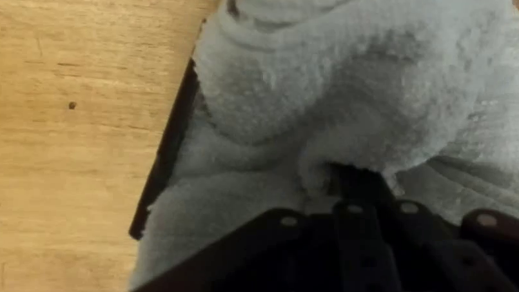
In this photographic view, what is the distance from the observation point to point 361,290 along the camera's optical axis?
0.089 metres

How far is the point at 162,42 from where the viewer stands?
278 millimetres

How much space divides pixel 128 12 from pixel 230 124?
147 mm

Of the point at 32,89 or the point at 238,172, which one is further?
the point at 32,89

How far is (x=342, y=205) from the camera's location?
0.129m

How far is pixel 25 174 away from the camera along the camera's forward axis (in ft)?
0.944

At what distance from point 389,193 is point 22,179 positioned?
235 millimetres

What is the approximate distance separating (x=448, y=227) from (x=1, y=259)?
0.275 m

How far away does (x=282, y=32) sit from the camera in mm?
145

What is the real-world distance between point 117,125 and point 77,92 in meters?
0.030

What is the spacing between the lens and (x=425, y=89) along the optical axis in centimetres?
14.5

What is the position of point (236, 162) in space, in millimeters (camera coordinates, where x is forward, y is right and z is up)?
(169, -8, -6)

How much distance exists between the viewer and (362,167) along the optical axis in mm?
153

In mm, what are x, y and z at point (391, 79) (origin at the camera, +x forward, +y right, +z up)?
(146, 41, 21)

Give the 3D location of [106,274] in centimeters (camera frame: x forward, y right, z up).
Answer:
(30.4, -9.6, -8.1)

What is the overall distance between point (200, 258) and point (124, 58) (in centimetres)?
20.0

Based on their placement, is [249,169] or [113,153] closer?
[249,169]

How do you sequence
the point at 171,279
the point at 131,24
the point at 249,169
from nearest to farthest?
the point at 171,279, the point at 249,169, the point at 131,24

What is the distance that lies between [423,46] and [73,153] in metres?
0.220

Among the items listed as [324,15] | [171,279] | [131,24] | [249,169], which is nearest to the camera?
[171,279]

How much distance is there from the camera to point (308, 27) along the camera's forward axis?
0.470 ft

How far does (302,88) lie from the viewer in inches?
5.95
